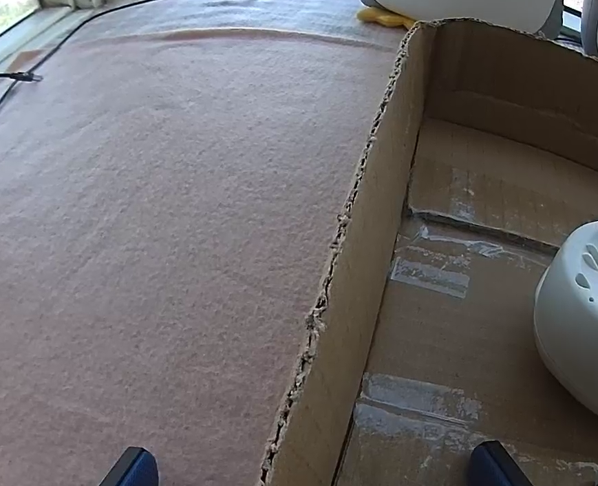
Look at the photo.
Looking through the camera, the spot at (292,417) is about 65 mm away.
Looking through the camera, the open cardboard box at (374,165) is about 110 mm away.
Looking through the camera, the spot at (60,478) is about 111 mm away.
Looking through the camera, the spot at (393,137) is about 134 mm away.
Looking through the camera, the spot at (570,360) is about 99 mm away.
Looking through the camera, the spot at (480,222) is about 166 mm away.
